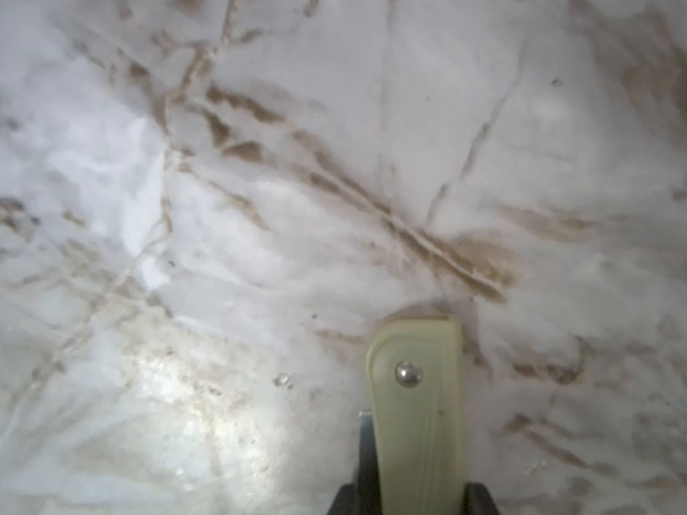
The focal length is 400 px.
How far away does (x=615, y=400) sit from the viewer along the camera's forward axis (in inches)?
3.40

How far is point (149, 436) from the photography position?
100 mm

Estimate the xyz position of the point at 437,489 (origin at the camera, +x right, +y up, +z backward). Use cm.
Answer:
(2.0, -4.6, -8.1)

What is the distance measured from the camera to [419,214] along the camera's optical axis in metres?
0.090

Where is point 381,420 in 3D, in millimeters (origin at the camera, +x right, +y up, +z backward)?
(8, -32, -83)

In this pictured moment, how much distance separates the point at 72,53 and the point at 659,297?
13.9 centimetres

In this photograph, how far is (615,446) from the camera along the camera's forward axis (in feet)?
0.285

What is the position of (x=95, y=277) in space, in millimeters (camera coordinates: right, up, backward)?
(-53, -4, -99)

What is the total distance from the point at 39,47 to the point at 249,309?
0.066 metres

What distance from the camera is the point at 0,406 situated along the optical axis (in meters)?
0.103

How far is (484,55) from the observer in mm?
86

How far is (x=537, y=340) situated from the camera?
0.088 metres

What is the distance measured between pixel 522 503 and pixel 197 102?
115mm

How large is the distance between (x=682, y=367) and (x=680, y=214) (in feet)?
0.114

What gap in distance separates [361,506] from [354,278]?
0.048 metres

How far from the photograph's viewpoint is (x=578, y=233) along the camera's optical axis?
85mm

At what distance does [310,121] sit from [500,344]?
0.209 feet

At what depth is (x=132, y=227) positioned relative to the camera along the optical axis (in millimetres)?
98
